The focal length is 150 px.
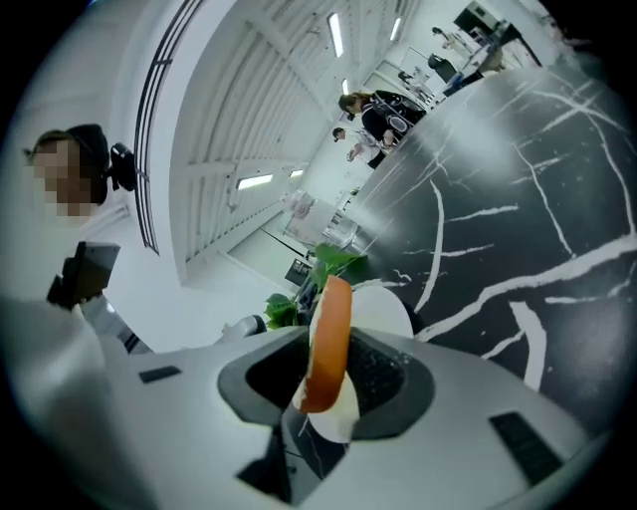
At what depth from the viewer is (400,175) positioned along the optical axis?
11.03 inches

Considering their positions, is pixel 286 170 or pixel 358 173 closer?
pixel 286 170

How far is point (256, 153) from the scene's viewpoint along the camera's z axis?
2.63m

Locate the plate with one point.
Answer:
[386, 308]

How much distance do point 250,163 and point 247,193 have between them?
0.82m

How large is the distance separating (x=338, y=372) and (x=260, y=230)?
15.870ft

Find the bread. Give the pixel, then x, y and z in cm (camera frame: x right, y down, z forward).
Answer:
(330, 335), at (0.6, 5.2, 8.9)

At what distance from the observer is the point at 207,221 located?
2.47m

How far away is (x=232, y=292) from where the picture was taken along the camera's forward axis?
104.82 inches

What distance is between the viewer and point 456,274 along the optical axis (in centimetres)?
8.5

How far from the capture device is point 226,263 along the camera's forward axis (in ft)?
9.75

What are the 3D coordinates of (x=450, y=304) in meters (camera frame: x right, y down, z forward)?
(0.084, 0.033, 0.078)

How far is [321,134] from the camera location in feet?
15.41

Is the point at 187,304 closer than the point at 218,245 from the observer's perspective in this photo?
Yes

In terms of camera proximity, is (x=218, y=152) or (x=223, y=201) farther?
(x=223, y=201)

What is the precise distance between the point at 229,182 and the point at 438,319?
328.3cm

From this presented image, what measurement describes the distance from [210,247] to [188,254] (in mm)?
615

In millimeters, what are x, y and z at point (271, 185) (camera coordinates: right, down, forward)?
(-1544, -2067, 4199)

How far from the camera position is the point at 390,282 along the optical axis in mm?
150
